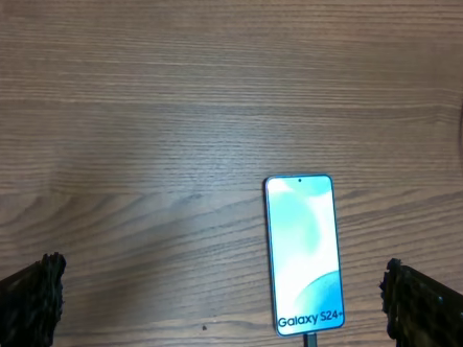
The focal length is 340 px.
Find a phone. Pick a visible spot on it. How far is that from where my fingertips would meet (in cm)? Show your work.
Where the fingertips would meet: at (223, 279), depth ≈ 9.5 cm
Phone: at (307, 299), depth ≈ 34.2 cm
Forward = object depth − fingertip depth = 34.2 − 9.5 = 24.7 cm
Right of the fingertips ≈ 8.3 cm
Down from the fingertips ≈ 10.8 cm
Straight-line distance = √(forward² + right² + down²) = √(24.7² + 8.3² + 10.8²) = 28.2 cm
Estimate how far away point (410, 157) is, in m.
0.399
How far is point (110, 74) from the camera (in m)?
0.339
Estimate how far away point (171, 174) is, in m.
0.338
